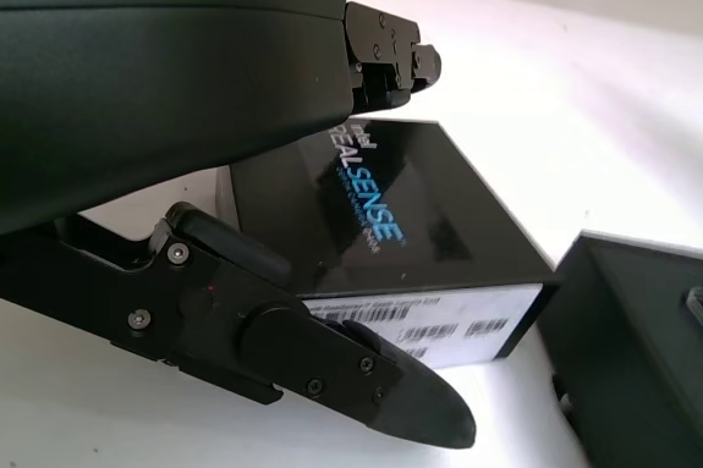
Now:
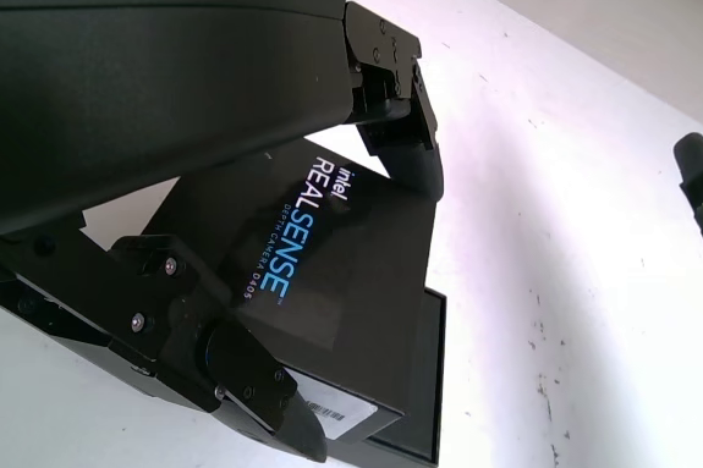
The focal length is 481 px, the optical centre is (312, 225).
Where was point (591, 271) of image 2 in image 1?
out of view
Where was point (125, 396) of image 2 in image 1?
out of view
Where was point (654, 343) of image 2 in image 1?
out of view
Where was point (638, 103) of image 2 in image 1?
out of view
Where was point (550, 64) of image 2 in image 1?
out of view
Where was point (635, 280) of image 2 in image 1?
out of view
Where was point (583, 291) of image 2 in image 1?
out of view
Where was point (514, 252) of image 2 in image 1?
out of view
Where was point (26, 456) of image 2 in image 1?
out of view
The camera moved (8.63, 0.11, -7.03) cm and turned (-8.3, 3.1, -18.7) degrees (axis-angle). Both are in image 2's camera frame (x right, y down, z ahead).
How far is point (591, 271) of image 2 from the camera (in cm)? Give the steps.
Same point in image 1: out of view, so can't triangulate
Depth ≈ 36.4 cm
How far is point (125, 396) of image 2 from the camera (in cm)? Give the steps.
Same point in image 1: out of view, so can't triangulate
Depth ≈ 19.5 cm
